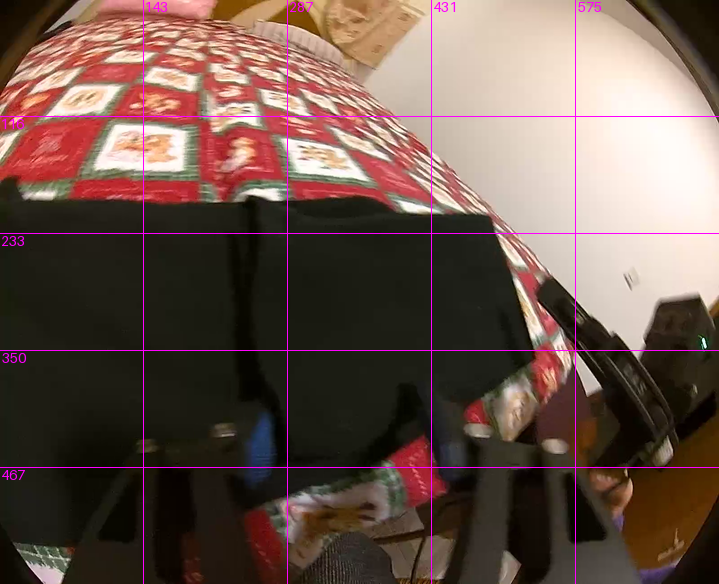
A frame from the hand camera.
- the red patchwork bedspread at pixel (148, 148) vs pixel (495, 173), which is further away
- pixel (495, 173)
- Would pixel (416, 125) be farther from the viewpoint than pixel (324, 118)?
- yes
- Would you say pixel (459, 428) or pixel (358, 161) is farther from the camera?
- pixel (358, 161)
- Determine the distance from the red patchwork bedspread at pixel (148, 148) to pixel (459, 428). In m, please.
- 0.250 m
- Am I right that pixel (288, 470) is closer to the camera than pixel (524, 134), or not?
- yes
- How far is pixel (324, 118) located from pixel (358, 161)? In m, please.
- 0.161 m
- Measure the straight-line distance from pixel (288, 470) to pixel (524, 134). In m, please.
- 1.672 m
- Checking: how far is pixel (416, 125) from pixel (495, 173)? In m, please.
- 0.660 m
